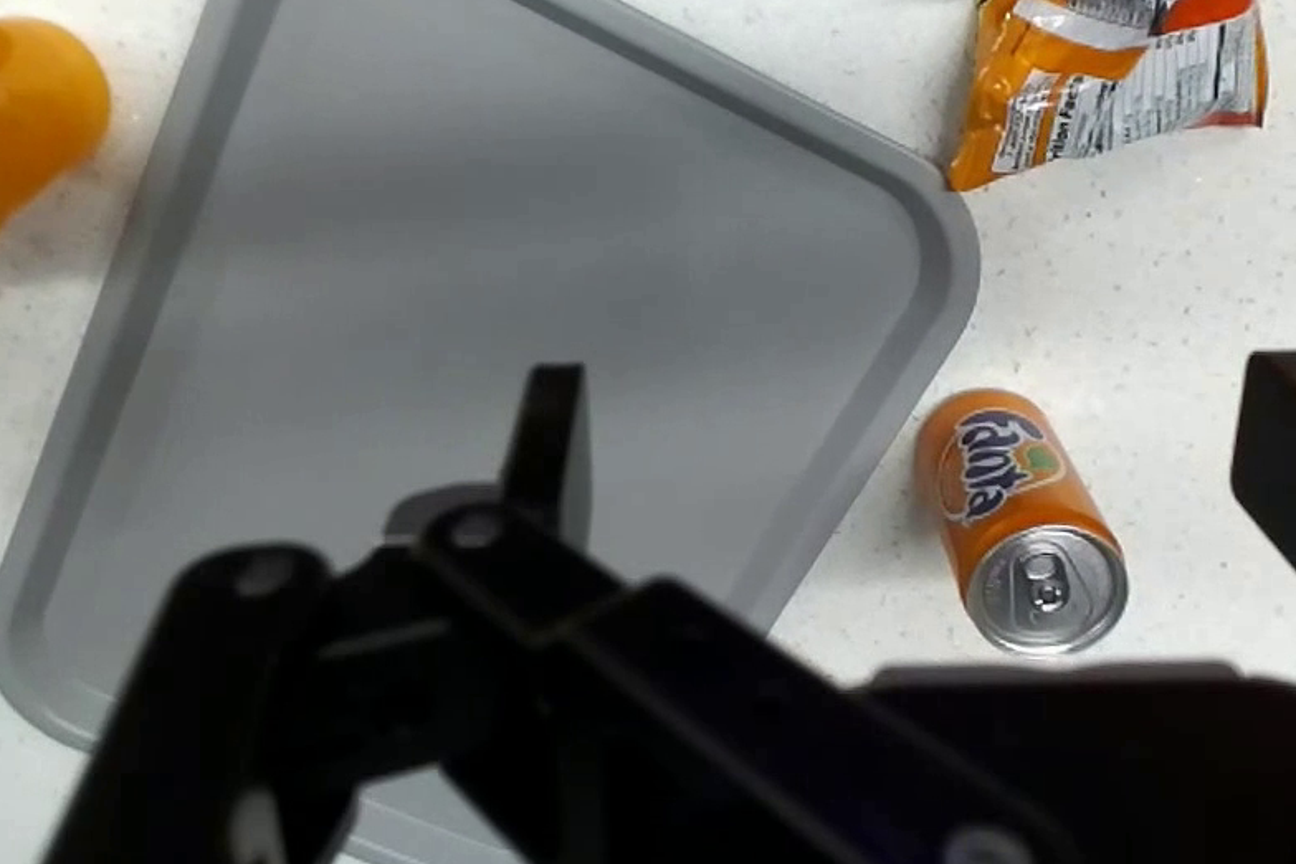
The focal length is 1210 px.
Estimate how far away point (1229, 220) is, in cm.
46.9
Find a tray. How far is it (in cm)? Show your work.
Position in the image: (412, 268)
Opposite edges: (108, 272), (831, 537)
Size in the image = √((831 - 108)² + (537 - 272)²) = 770 px
Actual size ≈ 30.5 cm
Depth = focal length · actual size / size in the image = 1210 · 30.5 / 770 = 47.9 cm
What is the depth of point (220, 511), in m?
0.520
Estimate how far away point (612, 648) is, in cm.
8.9
